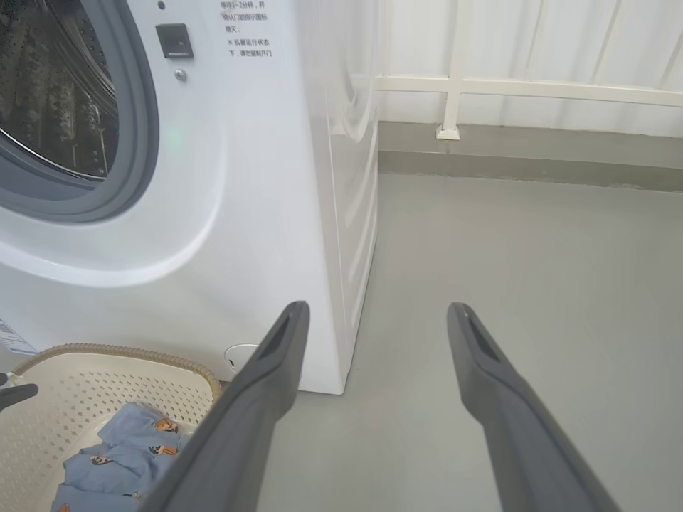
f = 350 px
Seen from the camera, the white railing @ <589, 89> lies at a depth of 824 millimetres.
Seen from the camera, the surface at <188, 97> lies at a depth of 260 millimetres.
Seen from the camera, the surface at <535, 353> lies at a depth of 510 millimetres.
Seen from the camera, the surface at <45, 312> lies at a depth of 467 millimetres.
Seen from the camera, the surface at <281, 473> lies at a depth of 422 millimetres.
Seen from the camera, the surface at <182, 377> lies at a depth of 424 millimetres.
